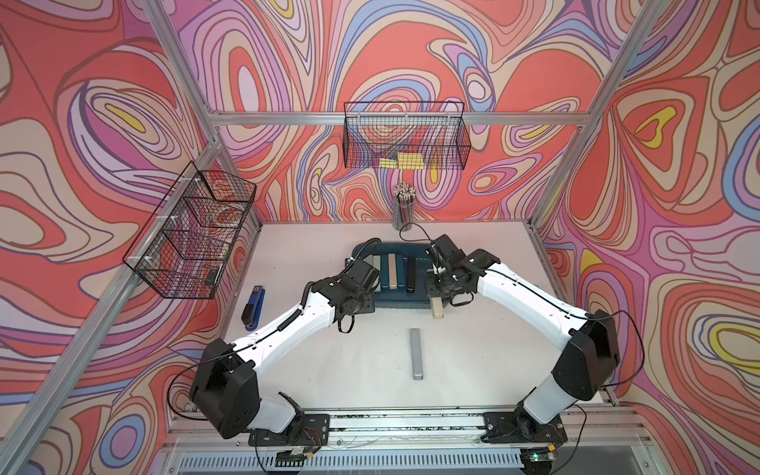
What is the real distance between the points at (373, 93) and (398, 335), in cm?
75.3
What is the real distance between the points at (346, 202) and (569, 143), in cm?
82.8
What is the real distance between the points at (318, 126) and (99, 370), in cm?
82.9
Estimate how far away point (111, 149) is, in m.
0.59
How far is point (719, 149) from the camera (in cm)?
57.5
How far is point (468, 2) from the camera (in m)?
0.73
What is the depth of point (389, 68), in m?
0.84
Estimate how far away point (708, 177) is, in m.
0.59
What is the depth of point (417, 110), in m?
0.92
